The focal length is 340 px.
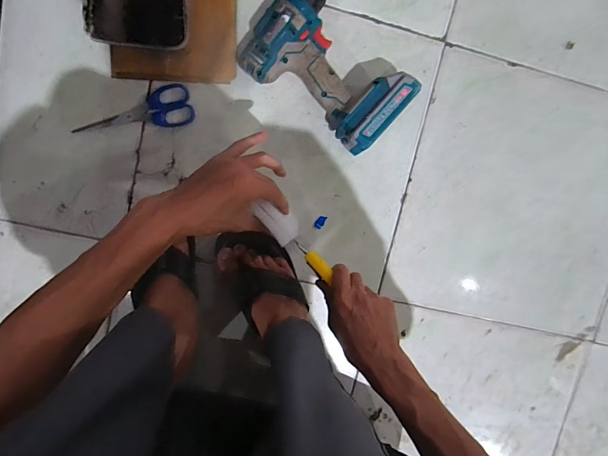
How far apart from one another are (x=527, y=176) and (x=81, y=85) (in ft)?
2.207

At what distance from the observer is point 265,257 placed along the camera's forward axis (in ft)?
1.623

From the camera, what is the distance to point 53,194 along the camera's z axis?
489 mm

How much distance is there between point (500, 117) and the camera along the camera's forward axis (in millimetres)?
514

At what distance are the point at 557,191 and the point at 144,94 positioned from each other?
25.48 inches

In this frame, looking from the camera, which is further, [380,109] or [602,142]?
[602,142]

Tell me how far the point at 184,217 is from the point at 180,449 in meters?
0.321

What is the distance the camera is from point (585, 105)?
1.709 ft

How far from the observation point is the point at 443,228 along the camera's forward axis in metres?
0.546

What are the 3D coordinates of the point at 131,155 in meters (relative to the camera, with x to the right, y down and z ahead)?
(-0.249, -0.105, 0.491)

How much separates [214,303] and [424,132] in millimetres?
419

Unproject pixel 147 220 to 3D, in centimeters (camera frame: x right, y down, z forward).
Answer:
(-15.2, -0.7, 33.1)

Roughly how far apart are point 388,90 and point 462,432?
0.400 meters

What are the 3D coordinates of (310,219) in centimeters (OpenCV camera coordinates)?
(1.1, -1.3, 52.6)

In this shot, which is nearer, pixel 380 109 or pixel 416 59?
pixel 380 109

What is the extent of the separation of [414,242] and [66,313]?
45.9 centimetres

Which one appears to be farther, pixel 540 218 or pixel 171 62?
pixel 540 218

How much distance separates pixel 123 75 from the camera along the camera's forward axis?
0.473 metres

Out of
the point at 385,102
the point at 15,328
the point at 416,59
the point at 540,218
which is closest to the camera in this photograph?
the point at 15,328

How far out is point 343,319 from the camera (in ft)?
1.289

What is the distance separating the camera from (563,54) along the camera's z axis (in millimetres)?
520

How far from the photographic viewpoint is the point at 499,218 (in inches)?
21.91

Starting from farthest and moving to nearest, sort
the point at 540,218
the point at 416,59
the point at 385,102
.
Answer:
the point at 540,218 > the point at 416,59 > the point at 385,102
